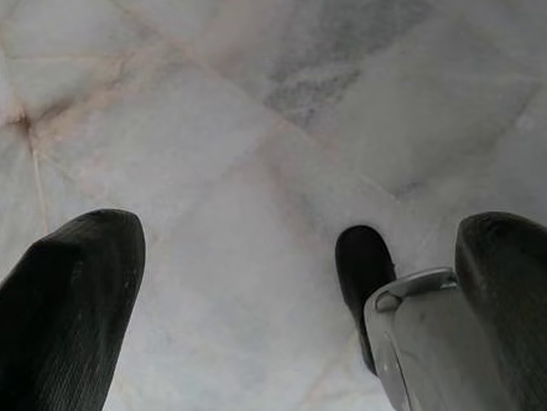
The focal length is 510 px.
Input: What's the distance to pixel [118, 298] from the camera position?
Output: Its depth is about 8.7 centimeters.
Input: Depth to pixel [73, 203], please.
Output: It's roughly 70.1 centimeters from the lens.
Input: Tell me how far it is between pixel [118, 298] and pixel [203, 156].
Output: Somewhere around 61.3 centimeters.
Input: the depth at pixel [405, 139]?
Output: Around 67.4 centimeters.
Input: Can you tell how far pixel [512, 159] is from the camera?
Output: That's 66.8 centimeters.
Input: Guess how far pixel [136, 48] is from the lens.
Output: It's about 70.5 centimeters away.
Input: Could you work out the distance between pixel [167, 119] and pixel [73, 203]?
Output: Somewhere around 17.7 centimeters.
